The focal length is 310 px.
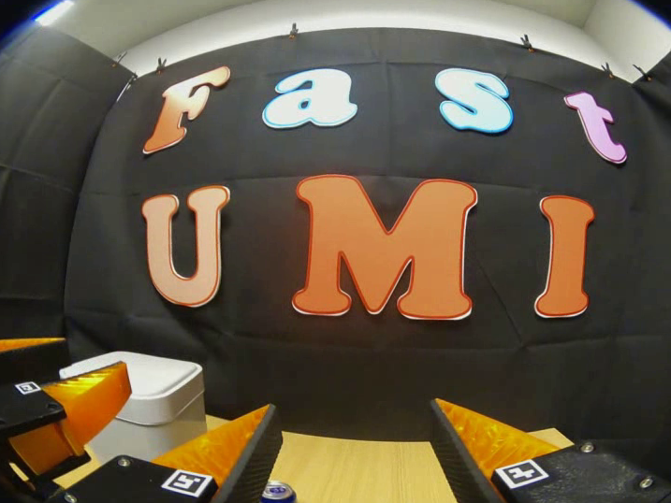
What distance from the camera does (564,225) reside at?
24.72 inches

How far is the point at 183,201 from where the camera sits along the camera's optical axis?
0.759 meters

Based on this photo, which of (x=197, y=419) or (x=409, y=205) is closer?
(x=197, y=419)

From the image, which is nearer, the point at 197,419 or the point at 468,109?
the point at 197,419

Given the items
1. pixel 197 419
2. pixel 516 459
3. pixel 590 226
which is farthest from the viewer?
pixel 590 226

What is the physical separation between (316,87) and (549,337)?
99.7 centimetres

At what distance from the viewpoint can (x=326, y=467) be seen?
53.2 centimetres

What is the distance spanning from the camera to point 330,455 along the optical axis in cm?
58.9

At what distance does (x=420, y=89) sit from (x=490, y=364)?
86.0 cm

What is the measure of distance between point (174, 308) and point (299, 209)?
0.463 meters

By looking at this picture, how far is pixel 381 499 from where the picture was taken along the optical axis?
410 mm

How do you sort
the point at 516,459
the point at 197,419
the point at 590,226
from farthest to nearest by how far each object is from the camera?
1. the point at 590,226
2. the point at 197,419
3. the point at 516,459

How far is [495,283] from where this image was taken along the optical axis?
64.1 centimetres

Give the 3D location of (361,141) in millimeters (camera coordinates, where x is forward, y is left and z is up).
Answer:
(713, -64, 316)

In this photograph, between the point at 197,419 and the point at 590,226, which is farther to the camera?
the point at 590,226

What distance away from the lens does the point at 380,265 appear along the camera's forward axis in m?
0.671

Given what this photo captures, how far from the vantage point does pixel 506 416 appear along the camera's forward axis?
1.992 feet

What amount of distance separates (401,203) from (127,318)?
2.845ft

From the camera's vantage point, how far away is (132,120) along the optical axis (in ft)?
2.724

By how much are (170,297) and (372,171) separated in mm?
646

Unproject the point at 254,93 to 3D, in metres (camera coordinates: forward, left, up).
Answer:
(0.779, 0.249, 0.555)

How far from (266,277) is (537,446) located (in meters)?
0.673

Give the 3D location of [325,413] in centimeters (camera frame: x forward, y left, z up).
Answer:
(66.5, 2.9, -46.8)
